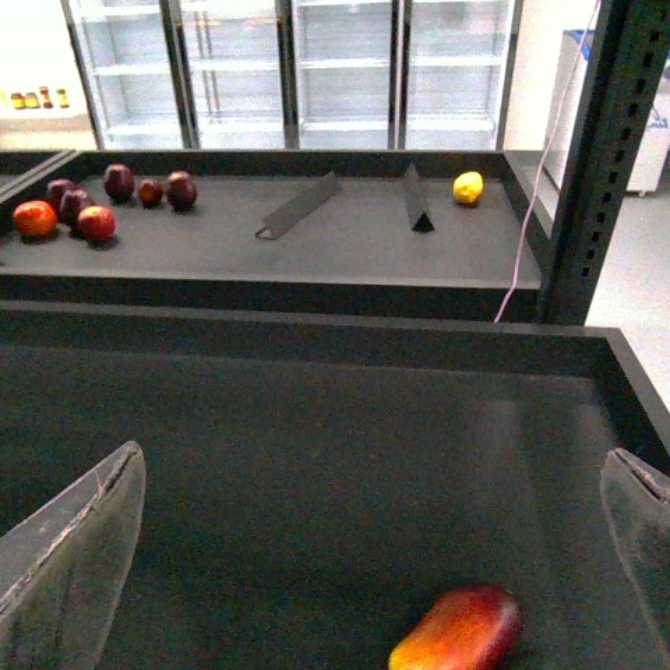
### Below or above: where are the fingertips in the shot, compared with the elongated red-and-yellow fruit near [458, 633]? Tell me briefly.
The fingertips appear above the elongated red-and-yellow fruit near [458, 633] in the shot.

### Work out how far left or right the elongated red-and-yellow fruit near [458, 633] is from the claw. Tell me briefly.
Around 0.094 m right.

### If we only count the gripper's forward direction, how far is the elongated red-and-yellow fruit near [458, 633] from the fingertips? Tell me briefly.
Something like 0.185 m.

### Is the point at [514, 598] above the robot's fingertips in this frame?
No.

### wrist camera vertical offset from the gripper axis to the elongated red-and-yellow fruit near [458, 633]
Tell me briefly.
About 0.344 m down.

